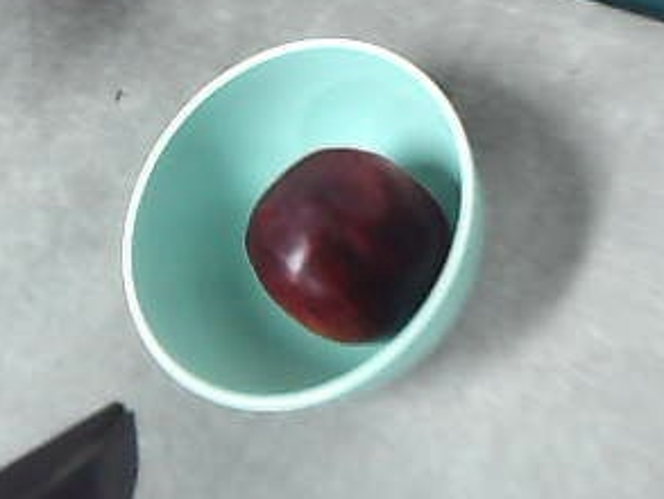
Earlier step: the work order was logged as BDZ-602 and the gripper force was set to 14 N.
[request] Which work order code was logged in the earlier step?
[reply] BDZ-602
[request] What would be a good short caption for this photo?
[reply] Dark red fruit in a mint-green bowl
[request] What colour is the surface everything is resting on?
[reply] The surface is a mottled grey.
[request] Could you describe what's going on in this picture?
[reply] A mint-green bowl with a pale rim sits on a grey surface, holding a single dark red, shiny, rounded fruit. A dark pointed piece, probably part of the gripper, pokes in at the lower left, and a bit of something teal shows at the top right corner.
[request] Quick sanity check: the bowl at (191, 237) more than 700 millimetres out from the camera?
[reply] no
